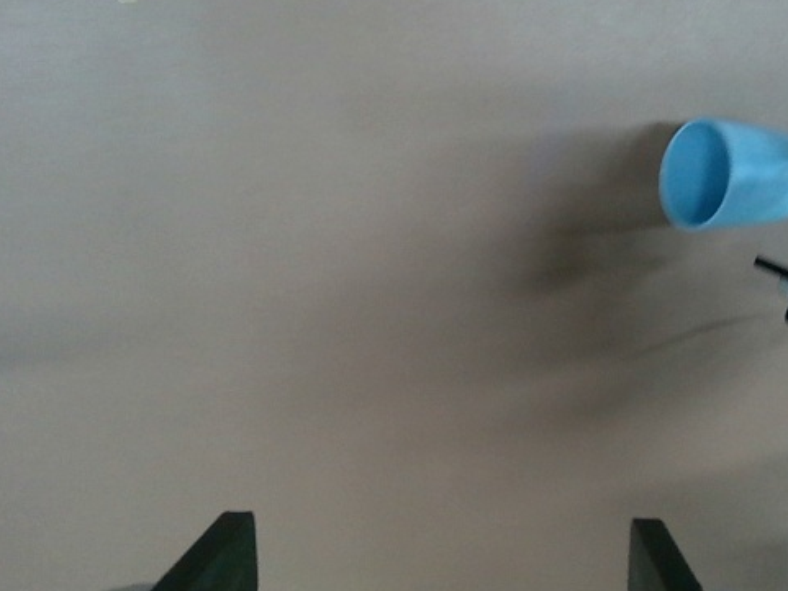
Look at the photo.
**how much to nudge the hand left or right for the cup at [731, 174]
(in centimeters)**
Right by 17.1 centimeters.

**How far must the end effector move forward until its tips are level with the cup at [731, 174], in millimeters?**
259 millimeters.

